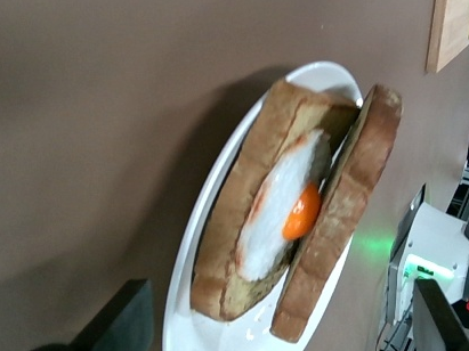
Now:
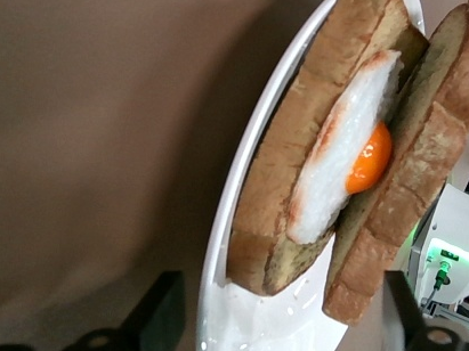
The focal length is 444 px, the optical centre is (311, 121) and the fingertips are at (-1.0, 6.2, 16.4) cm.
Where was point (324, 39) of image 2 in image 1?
[254, 134]
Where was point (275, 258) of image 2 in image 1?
[229, 292]
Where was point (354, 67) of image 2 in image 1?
[277, 154]
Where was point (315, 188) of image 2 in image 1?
[254, 241]
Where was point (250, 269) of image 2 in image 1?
[209, 302]
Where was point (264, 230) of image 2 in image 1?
[217, 274]
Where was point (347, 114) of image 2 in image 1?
[272, 188]
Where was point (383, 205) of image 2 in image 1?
[310, 250]
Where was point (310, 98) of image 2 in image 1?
[247, 176]
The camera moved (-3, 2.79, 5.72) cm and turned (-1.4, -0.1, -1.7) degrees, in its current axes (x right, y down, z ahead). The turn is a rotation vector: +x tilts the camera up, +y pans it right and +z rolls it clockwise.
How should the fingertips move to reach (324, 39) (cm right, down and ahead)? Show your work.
Match in image 1: (254, 134)
Lens distortion: small
Without the rotation = (254, 134) rotated by (1.4, 0.1, 1.7) degrees = (255, 121)
Disparity in y = 121 - 39 = 82 px
Pixels from centre = 121 - 121 = 0 px
Depth = (focal length * move down - pixels from centre * move ahead) / disparity = (444 * 2.79 - 0 * 5.72) / 82 = (1238.76 - 0) / 82 = 1238.76 / 82 = 15.1 cm
Right of the camera = (x - centre x) * depth / focal length = (324 - 311) * 15.1 / 444 = 0.4 cm
Down from the camera = (y - centre y) * depth / focal length = (39 - 121) * 15.1 / 444 = -2.8 cm
Offset = (right, down, depth) - fingertips = (0.4, -2.8, 15.1) - (-1.0, 6.2, 16.4) = (1.4, -9.0, -1.3) cm
Between the fingers? no
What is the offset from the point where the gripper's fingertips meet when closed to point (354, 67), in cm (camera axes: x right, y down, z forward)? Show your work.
Match in image 1: (277, 154)
Lens distortion: small
Without the rotation = (277, 154) rotated by (1.4, 0.1, 1.7) degrees = (277, 142)
Disparity in x = 277 - 354 = -77 px
Pixels from centre = 277 - 311 = -34 px
Depth = (focal length * move right - pixels from centre * move ahead) / disparity = (444 * (-3) - (-34) * 5.72) / (-77) = (-1332 - (-194.48)) / (-77) = -1137.52 / (-77) = 14.8 cm
Right of the camera = (x - centre x) * depth / focal length = (354 - 311) * 14.8 / 444 = 1.4 cm
Down from the camera = (y - centre y) * depth / focal length = (67 - 121) * 14.8 / 444 = -1.8 cm
Offset = (right, down, depth) - fingertips = (1.4, -1.8, 14.8) - (-1.0, 6.2, 16.4) = (2.4, -8.0, -1.6) cm
Between the fingers? no
